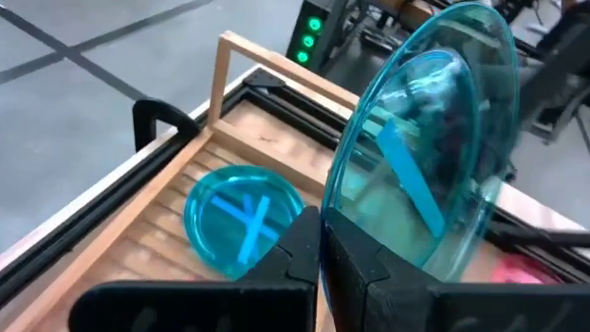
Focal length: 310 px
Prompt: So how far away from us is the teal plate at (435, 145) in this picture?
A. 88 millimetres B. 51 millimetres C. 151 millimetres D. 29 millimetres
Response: C

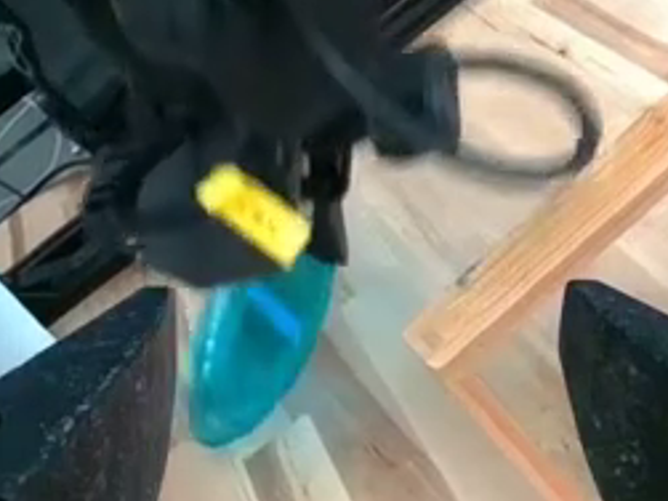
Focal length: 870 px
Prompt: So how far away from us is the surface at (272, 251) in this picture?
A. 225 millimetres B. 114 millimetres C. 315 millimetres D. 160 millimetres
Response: C

